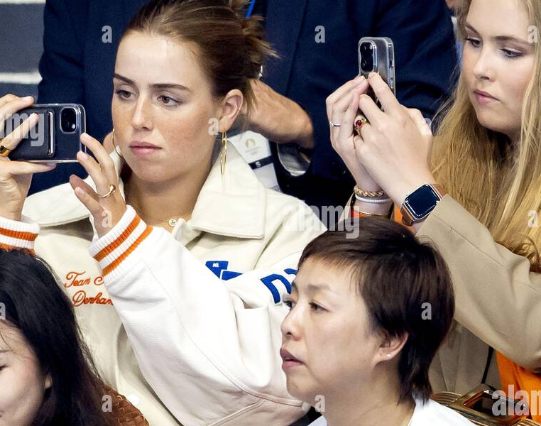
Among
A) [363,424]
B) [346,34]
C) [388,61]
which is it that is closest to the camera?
[363,424]

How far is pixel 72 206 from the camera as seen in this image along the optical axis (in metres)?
5.21

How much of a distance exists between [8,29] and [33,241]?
238 centimetres

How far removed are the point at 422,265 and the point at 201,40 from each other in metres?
1.13

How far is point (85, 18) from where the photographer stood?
6.18 meters

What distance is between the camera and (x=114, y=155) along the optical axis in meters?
5.32

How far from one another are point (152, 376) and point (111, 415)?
24cm

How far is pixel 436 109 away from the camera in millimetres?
5885

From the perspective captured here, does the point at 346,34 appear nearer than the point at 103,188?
No

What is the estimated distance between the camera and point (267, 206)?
521 cm

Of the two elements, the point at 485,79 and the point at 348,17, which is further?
the point at 348,17

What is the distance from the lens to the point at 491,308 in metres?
4.42

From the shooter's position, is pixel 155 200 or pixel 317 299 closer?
pixel 317 299

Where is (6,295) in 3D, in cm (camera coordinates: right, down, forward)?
(-44, 14, 430)

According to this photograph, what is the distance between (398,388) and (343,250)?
24 cm

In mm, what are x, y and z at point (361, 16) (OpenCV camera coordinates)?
(215, -465, 6079)

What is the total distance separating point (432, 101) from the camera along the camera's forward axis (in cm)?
588

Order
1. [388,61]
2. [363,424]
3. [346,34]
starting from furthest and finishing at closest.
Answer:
[346,34]
[388,61]
[363,424]

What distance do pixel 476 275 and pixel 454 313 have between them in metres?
0.11

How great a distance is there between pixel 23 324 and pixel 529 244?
96 centimetres

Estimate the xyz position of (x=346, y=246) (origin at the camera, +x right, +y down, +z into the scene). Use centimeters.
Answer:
(12, 5, 417)

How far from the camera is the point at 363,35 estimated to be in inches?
240

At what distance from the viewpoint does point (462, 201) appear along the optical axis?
501cm
